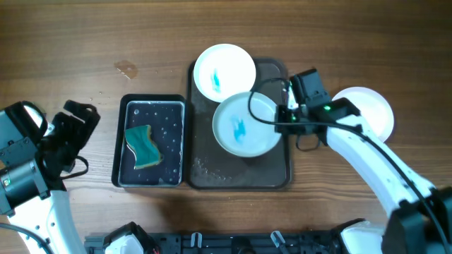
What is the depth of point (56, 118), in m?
0.580
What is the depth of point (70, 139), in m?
0.577
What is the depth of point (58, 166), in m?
0.476
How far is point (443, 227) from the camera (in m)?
0.450
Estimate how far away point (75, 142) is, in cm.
58.6
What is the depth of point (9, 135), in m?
0.462
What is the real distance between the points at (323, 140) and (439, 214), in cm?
20.8
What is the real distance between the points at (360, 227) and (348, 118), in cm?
23.6
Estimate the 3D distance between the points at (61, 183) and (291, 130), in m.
0.484
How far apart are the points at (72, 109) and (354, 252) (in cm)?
61.9
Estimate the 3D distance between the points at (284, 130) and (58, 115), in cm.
46.5
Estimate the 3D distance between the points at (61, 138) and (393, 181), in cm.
53.4
